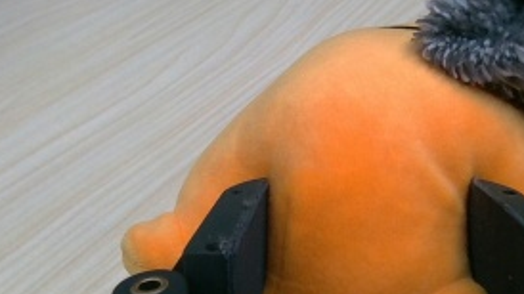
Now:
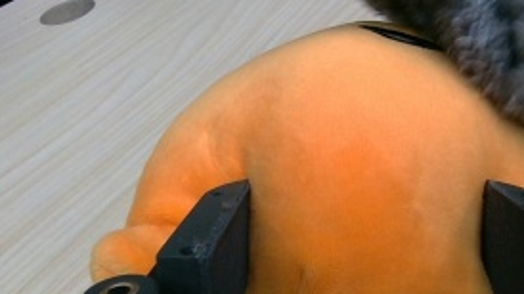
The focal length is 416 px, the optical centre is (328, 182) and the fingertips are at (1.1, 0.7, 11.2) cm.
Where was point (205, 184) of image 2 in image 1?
[355, 162]
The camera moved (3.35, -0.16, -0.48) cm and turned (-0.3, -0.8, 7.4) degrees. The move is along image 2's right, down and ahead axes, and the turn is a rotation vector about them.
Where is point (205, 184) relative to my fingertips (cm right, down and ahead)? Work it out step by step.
In image 1: (355, 162)
Lens distortion: small
Without the rotation = (355, 162) rotated by (0.3, 0.8, -7.4) degrees = (358, 156)
Parallax in x = 358 - 205 = 153 px
Pixels from centre = 358 - 328 = 30 px
Depth = (focal length * move right - pixels from centre * move ahead) / parallax = (416 * 3.35 - 30 * (-0.48)) / 153 = (1393.6 - (-14.4)) / 153 = 1408 / 153 = 9.2 cm
Right of the camera = (x - centre x) * depth / focal length = (205 - 328) * 9.2 / 416 = -2.7 cm
Down from the camera = (y - centre y) * depth / focal length = (184 - 182) * 9.2 / 416 = 0.0 cm
From the fingertips = (right, down, depth) - fingertips = (-2.7, 0.0, 9.2) - (1.1, 0.7, 11.2) = (-3.8, -0.7, -2.0) cm
Between the fingers? maybe
